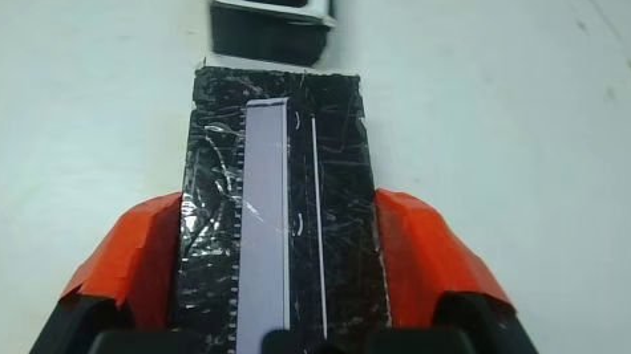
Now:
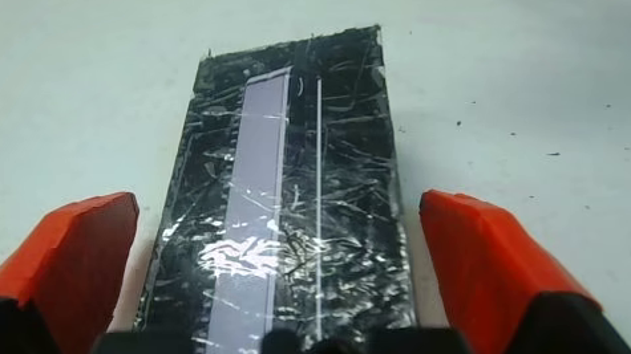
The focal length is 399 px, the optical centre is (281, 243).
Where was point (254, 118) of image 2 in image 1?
moved
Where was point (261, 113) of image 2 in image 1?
moved
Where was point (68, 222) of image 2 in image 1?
on the gripper
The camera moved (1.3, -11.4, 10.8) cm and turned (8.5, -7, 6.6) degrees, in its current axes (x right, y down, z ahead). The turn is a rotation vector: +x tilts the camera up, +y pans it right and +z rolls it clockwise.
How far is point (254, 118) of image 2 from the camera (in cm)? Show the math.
Match in image 1: it moved, so can't triangulate
Estimated depth ≈ 12.9 cm
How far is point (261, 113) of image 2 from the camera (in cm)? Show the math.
Match in image 1: it moved, so can't triangulate
Estimated depth ≈ 13.0 cm
